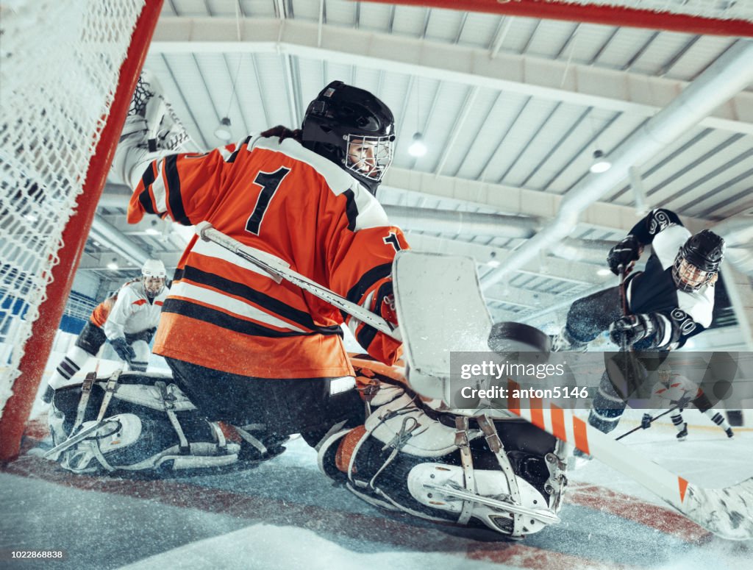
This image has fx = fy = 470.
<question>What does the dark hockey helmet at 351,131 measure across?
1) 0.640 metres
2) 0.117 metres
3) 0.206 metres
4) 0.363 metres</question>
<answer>3) 0.206 metres</answer>
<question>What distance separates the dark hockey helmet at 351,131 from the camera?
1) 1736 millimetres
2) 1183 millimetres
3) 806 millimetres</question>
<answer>2) 1183 millimetres</answer>
